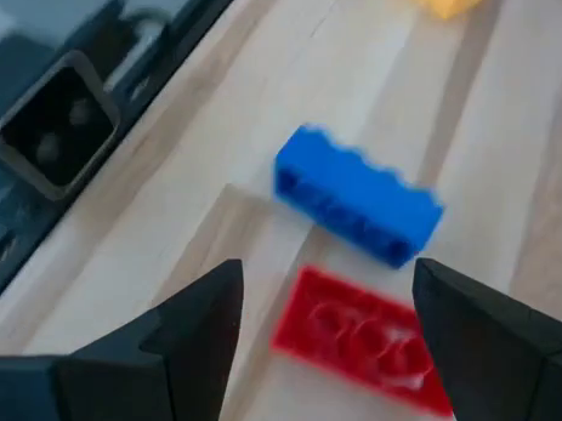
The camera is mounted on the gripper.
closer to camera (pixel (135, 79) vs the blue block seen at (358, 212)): the blue block seen at (358, 212)
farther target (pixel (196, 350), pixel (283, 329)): pixel (283, 329)
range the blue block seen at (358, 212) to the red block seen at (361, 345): 4.7 centimetres
